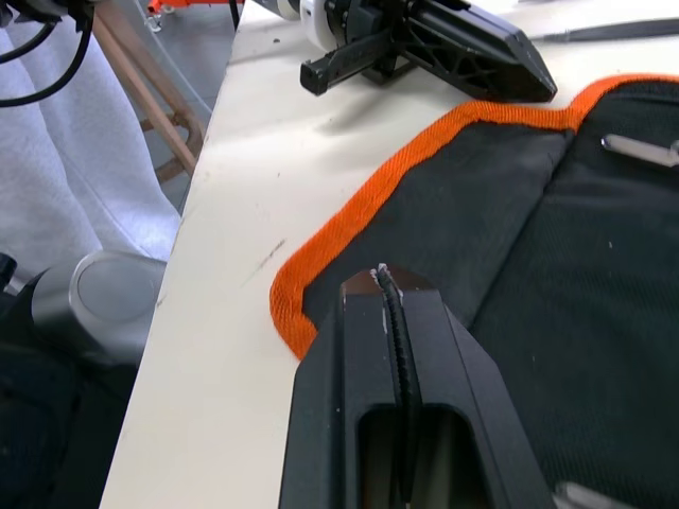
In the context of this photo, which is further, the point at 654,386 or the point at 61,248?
the point at 61,248

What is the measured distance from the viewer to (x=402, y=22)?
0.185m

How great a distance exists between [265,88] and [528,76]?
12.9cm

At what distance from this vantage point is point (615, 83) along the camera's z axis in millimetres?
171

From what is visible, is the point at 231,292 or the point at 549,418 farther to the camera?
the point at 231,292

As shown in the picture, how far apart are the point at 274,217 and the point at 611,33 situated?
0.186 m

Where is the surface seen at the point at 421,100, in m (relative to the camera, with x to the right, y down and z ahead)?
(0.037, -0.067, 0.184)

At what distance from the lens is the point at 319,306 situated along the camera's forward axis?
13.0 cm

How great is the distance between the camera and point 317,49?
239 millimetres

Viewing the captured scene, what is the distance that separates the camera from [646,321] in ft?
0.353

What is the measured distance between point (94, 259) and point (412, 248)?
0.286 m

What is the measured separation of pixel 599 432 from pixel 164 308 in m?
0.129

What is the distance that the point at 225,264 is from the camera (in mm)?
146

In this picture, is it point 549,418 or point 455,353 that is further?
point 549,418

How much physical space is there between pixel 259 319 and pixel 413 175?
78mm

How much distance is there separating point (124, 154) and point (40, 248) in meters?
0.297

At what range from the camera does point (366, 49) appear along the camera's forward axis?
18.5 centimetres

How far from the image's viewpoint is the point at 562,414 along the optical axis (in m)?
0.096

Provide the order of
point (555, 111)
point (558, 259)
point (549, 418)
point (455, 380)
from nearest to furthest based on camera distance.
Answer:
point (455, 380)
point (549, 418)
point (558, 259)
point (555, 111)

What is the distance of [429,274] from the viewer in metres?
0.128

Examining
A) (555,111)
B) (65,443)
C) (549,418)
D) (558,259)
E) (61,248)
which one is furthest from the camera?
(61,248)

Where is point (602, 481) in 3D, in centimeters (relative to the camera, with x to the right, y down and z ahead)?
(5.7, 5.0, 8.8)

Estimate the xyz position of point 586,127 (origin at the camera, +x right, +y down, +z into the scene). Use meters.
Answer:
(0.096, -0.048, 0.160)
